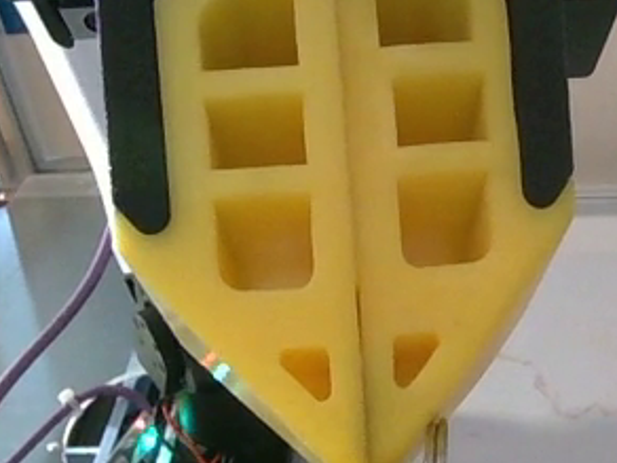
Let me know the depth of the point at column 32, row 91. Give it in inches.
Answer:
29.5 inches.
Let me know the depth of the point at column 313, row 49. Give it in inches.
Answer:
3.5 inches.
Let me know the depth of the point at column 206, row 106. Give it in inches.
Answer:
3.6 inches.
